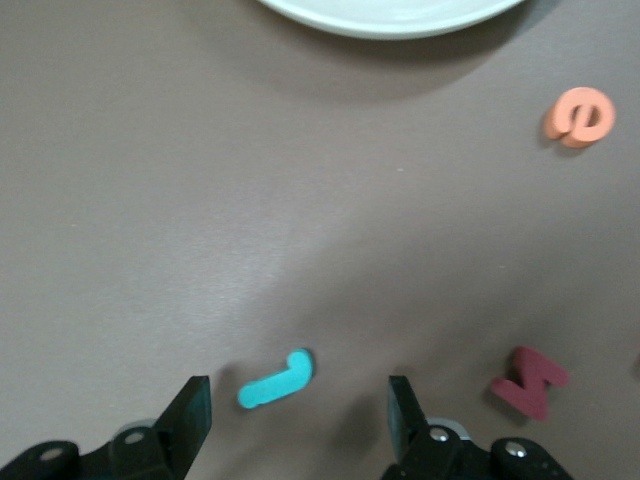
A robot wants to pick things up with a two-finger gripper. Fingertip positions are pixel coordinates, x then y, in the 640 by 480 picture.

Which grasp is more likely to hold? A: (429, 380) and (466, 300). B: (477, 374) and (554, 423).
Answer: B

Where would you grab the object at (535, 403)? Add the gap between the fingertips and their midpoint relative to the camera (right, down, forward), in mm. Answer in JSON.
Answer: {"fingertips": [[481, 350], [572, 410]], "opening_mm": 45, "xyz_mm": [87, 58, 165]}

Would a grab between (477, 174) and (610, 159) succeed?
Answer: No

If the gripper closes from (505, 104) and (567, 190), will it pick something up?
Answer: No

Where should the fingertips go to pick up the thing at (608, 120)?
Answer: [[543, 79], [608, 162]]

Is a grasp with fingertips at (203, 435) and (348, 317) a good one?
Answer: Yes

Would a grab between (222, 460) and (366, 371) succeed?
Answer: No

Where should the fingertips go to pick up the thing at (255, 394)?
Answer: [[203, 417], [353, 343]]

